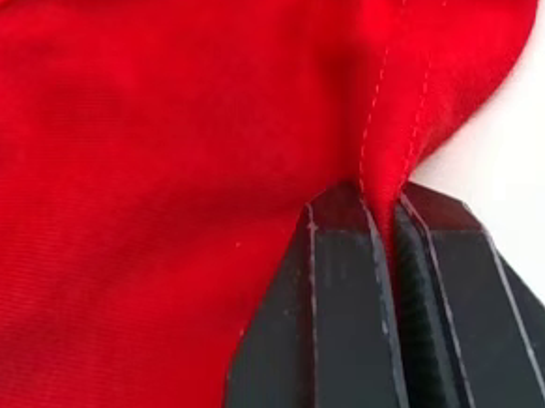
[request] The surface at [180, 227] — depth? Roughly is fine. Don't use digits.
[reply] Ninety-eight millimetres.
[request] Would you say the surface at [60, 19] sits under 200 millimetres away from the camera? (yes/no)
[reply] Yes.
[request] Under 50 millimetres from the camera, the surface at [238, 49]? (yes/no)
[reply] No.
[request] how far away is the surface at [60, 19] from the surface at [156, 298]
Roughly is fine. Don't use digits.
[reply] Forty-nine millimetres.
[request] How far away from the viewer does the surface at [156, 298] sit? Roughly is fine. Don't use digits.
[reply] Ninety-five millimetres.
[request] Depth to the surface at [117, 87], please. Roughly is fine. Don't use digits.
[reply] One hundred eleven millimetres.
